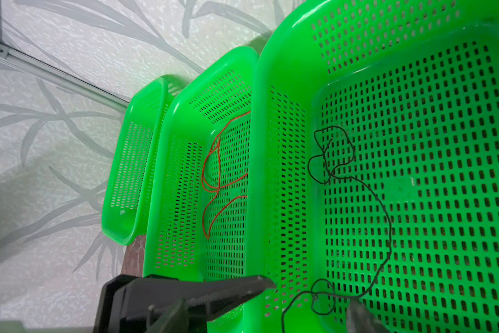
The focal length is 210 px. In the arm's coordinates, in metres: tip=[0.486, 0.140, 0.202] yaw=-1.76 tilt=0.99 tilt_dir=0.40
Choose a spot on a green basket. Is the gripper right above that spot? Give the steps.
Green basket: at (440, 80)
Going straight down, the gripper lands at: (367, 278)
Gap right in the image ≈ 0.098 m
Gap up in the image ≈ 0.184 m
Image right, in the arm's axes = (cos(yaw), sin(yaw)) = (cos(-1.76), sin(-1.76)) = (-0.188, -0.982)
Image up, in the arm's axes = (-sin(yaw), cos(yaw)) = (0.982, -0.188)
Move = gap right * image right + gap up * image up = 0.098 * (-0.188, -0.982) + 0.184 * (0.982, -0.188) = (0.162, -0.131) m
New position = tip + move = (0.486, 0.140) + (0.162, -0.131) = (0.648, 0.009) m
Length of the move = sqrt(0.162^2 + (-0.131)^2) = 0.208 m
Lined up (within 0.02 m)? 0.208 >= 0.02, so no
